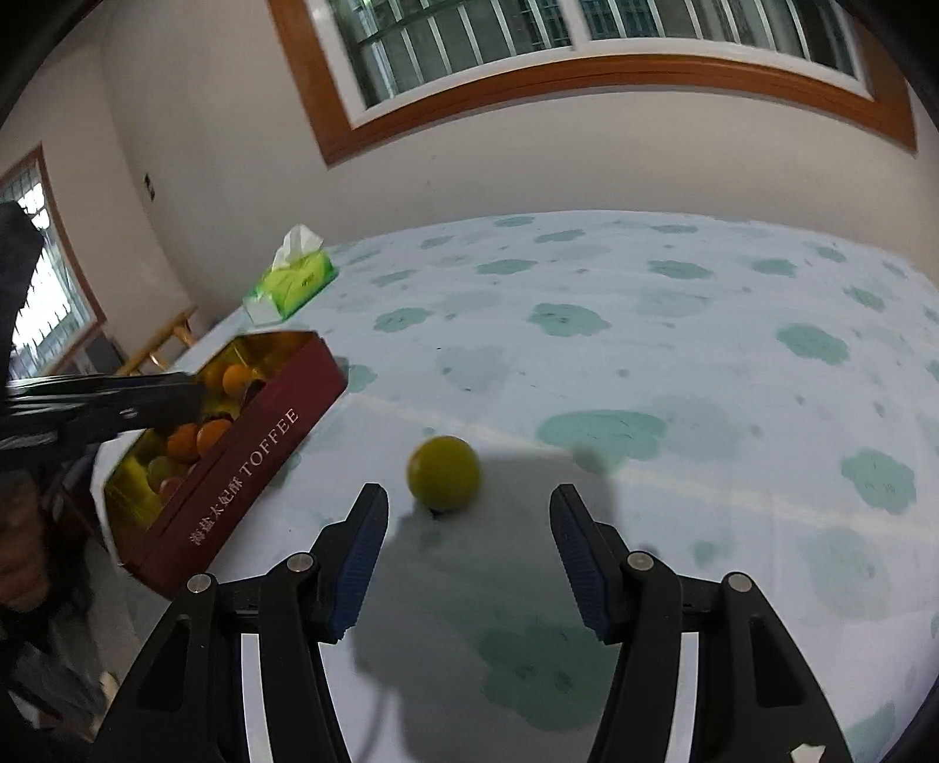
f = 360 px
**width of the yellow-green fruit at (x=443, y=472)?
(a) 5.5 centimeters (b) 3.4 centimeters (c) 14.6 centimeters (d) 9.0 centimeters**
b

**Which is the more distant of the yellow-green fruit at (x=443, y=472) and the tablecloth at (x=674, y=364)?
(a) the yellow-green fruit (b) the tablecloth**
b

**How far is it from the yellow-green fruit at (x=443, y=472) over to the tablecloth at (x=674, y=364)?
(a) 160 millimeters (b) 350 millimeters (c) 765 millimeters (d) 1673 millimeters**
a

